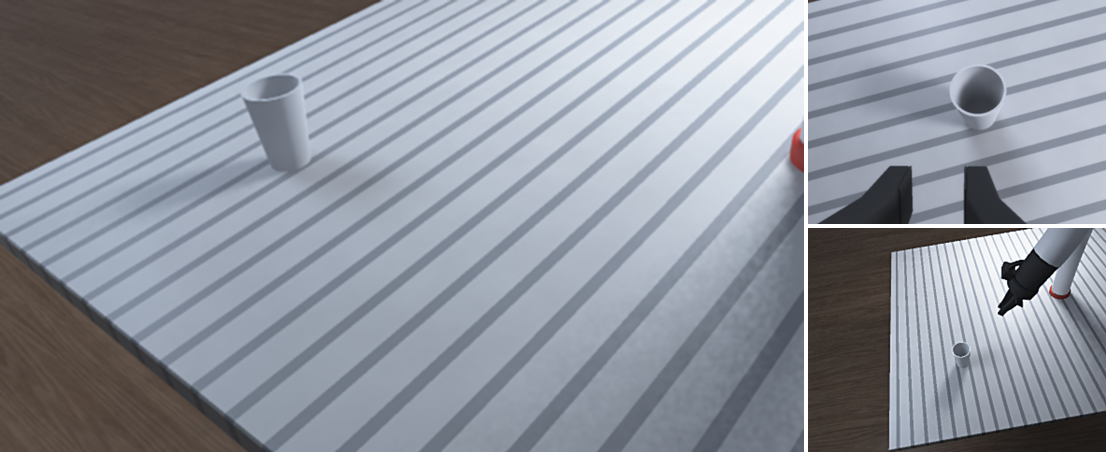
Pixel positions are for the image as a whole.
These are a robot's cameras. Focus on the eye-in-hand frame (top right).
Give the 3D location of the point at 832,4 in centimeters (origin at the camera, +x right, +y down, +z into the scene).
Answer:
(-21.7, -18.8, 52.6)

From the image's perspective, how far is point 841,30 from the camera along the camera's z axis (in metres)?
0.51

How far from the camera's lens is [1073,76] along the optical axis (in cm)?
43.7

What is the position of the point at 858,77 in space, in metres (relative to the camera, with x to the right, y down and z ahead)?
(-0.154, -0.054, 0.473)

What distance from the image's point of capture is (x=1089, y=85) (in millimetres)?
430

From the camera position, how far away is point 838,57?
489mm

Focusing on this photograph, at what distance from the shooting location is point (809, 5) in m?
0.53

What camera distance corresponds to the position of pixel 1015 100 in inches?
17.10

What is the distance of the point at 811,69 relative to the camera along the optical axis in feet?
1.60

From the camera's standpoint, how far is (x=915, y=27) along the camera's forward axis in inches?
19.42

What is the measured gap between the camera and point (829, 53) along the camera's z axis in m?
0.49
